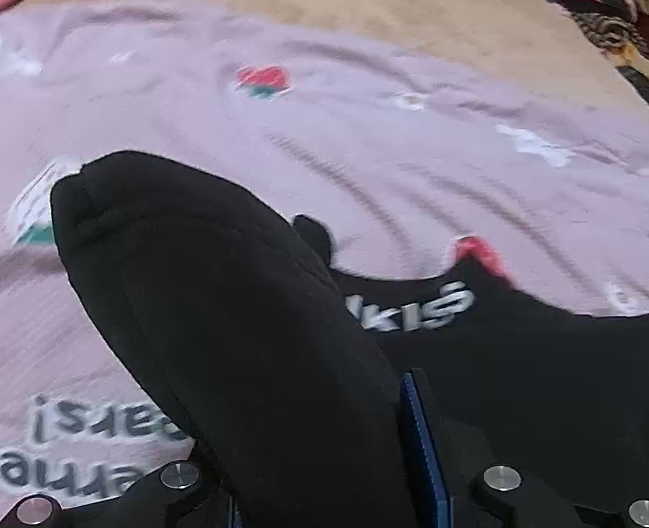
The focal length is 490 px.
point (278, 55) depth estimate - 19 inches.
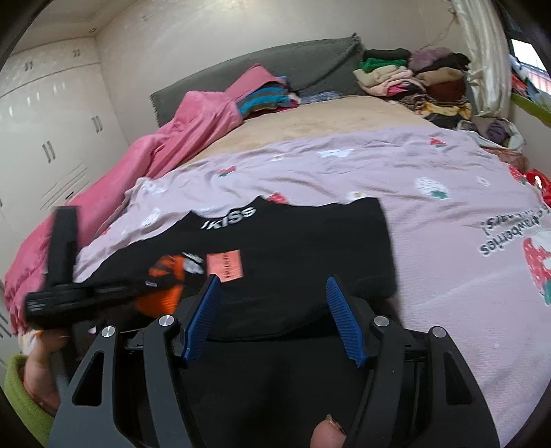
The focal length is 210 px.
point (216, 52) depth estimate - 61 inches.
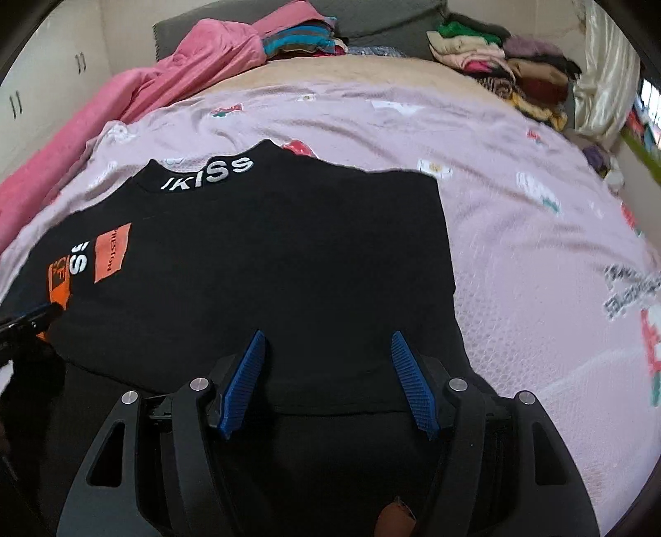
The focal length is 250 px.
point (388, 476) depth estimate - 3 inches.
